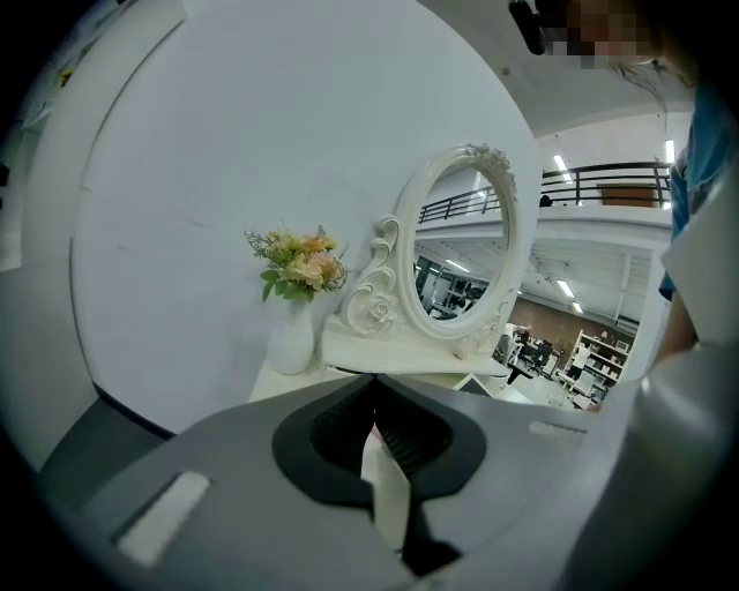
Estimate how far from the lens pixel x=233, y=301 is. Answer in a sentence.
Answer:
From the viewpoint of this photo, pixel x=233, y=301 is 36.6 centimetres away.
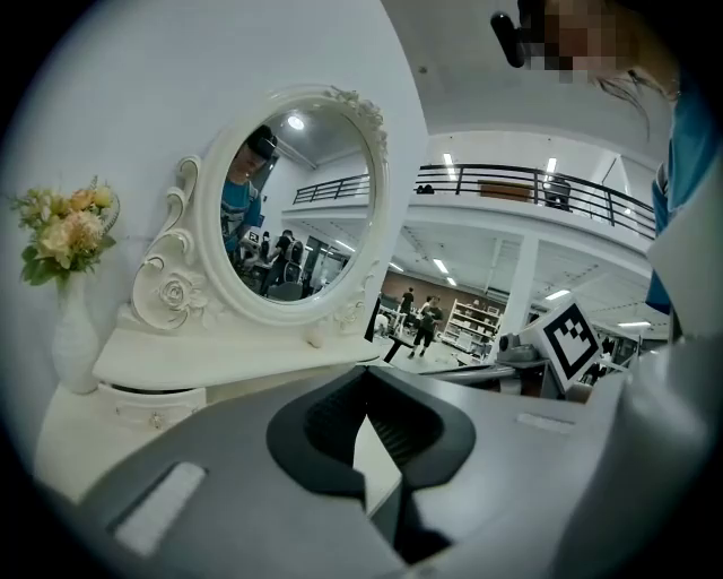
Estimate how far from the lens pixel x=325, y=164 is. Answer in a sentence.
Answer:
From the viewpoint of this photo, pixel x=325, y=164 is 40.8 centimetres away.
